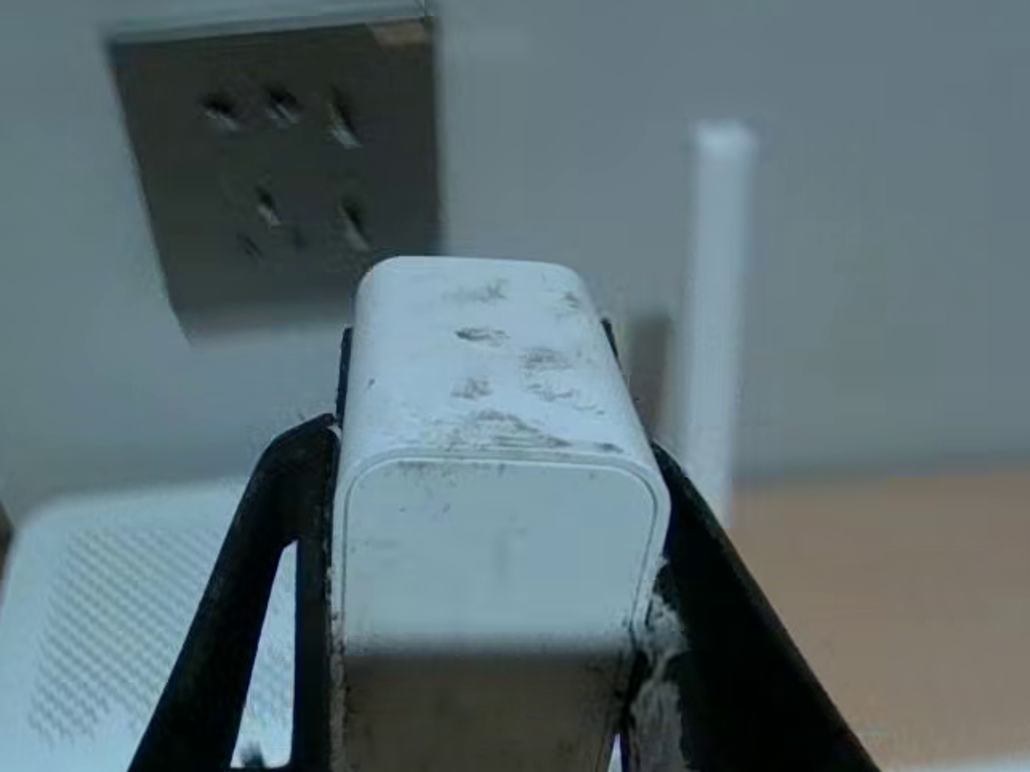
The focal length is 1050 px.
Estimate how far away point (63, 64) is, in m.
0.27
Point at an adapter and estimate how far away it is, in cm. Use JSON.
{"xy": [494, 554], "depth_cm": 9.7}
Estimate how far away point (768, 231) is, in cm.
31.5
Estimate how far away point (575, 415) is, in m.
0.10
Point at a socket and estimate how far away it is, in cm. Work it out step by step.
Position in the image: (279, 170)
Opposite edges: (269, 15), (304, 325)
Apparent span = √((304 - 269)² + (325 - 15)²) = 312 px
True span ≈ 8.9 cm
Distance from the camera = focal length × true span / apparent span = 1050 × 8.9 / 312 = 30.0 cm
